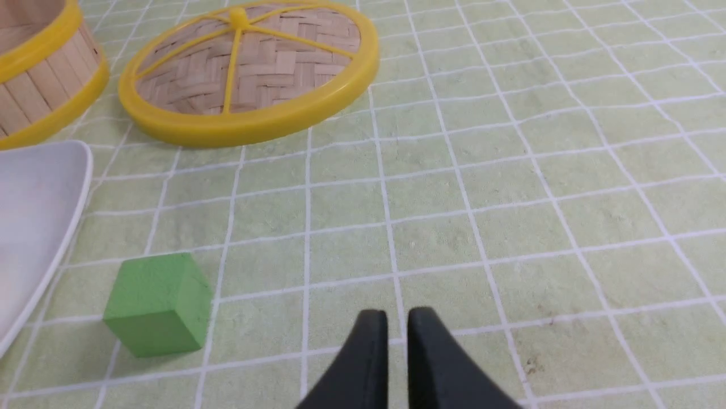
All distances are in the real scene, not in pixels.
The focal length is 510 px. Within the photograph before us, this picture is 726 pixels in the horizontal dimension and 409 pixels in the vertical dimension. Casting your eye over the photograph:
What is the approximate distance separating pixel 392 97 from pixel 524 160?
12.3 cm

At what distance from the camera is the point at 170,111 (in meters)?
0.39

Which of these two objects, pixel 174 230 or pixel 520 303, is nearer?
pixel 520 303

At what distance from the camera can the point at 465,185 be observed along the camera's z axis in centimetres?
32.2

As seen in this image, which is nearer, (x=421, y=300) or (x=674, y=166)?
(x=421, y=300)

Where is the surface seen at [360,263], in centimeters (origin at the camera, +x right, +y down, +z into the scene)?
(-0.8, 2.7, 28.5)

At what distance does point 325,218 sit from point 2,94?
10.59 inches

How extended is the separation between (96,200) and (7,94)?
0.12 m

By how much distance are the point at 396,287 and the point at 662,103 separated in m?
0.24

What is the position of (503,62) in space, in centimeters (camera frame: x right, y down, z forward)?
(10.7, -12.4, 42.4)

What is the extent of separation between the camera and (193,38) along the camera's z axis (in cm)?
44.8

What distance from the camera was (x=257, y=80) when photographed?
1.297 feet

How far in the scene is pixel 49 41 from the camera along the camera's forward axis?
40.2 centimetres

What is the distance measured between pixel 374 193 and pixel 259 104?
123 millimetres

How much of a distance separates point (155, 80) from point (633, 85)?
1.218 feet

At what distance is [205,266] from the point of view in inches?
11.71

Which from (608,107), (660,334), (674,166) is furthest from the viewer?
(608,107)

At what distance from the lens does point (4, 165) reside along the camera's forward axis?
364 mm

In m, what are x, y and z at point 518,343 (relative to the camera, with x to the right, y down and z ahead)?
(0.067, 0.060, 0.239)

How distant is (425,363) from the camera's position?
9.0 centimetres

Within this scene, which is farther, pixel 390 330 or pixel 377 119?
pixel 377 119

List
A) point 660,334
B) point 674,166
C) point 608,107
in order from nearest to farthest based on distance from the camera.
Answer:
1. point 660,334
2. point 674,166
3. point 608,107

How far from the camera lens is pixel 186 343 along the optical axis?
25.1cm
